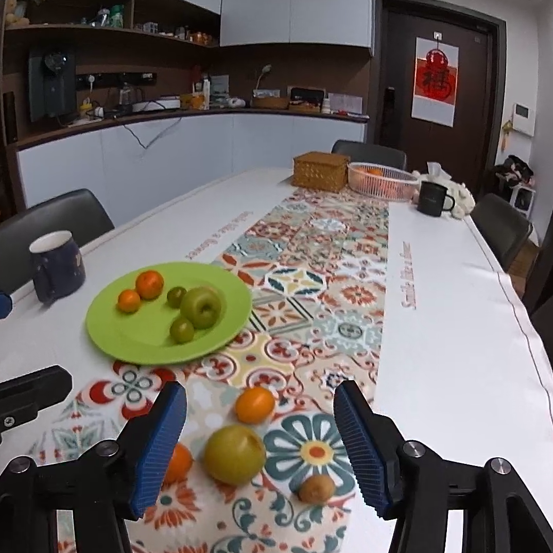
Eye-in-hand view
[request] If the arm's fingers were set just wide enough for the dark blue mug, would they be too wide for the small brown fruit at (316, 489)?
[reply] yes
[request] If a robot sorting these two by position mixed up its rule and ordered them left-to-right instead of right-to-left, which comes first, the small brown fruit at (316, 489) or the green apple?
[reply] the green apple
[request] If this were one lens of a stereo pair, which would show the smaller disparity between left and right images: the yellow-green pear or the green apple?
[reply] the green apple
[request] From the camera's view, which of left or right makes the statement 'the dark blue mug lies to the ___ of the small brown fruit at (316, 489)' true?
[reply] left
[request] Is it a mistake to think the small brown fruit at (316, 489) is smaller in real life than the dark blue mug?
[reply] no
[request] Does the yellow-green pear fail to be farther from the camera than the green apple?
[reply] yes
